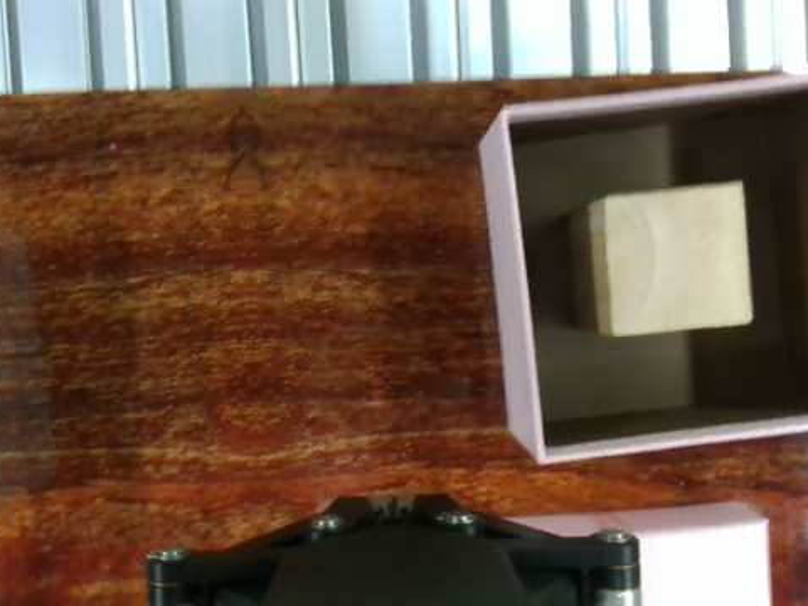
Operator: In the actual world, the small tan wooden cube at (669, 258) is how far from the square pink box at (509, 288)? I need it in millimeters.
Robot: 69 mm
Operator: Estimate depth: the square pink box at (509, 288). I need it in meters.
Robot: 0.344 m
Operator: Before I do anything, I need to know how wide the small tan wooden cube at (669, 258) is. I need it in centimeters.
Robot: 6.5 cm
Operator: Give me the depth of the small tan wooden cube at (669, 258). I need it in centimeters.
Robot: 32.5 cm
